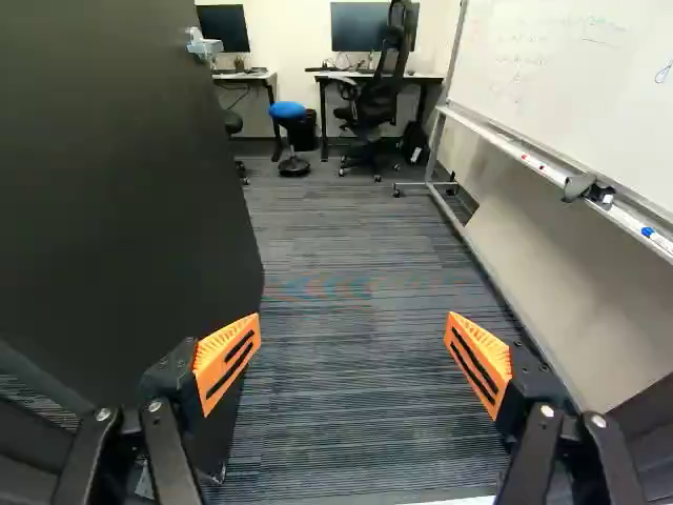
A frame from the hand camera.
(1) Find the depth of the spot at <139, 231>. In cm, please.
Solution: 44 cm
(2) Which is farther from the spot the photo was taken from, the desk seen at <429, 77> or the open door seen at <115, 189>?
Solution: The desk
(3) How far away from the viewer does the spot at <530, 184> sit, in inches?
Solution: 45 in
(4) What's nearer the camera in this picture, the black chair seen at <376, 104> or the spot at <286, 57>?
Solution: The black chair seen at <376, 104>
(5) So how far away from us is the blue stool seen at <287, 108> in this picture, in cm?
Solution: 208 cm
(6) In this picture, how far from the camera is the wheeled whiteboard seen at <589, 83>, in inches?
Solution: 29 in
